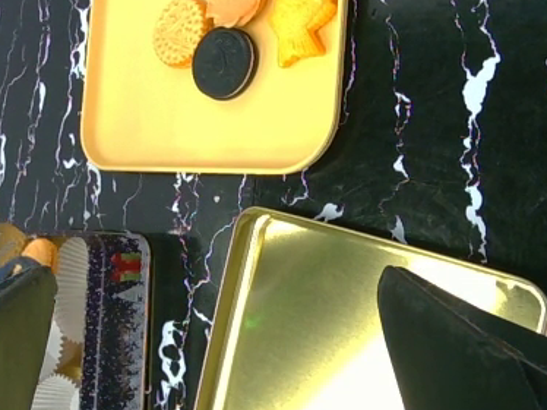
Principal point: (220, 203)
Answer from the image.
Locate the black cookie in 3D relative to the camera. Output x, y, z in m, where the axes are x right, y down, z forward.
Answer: (0.003, -0.095, 0.359)
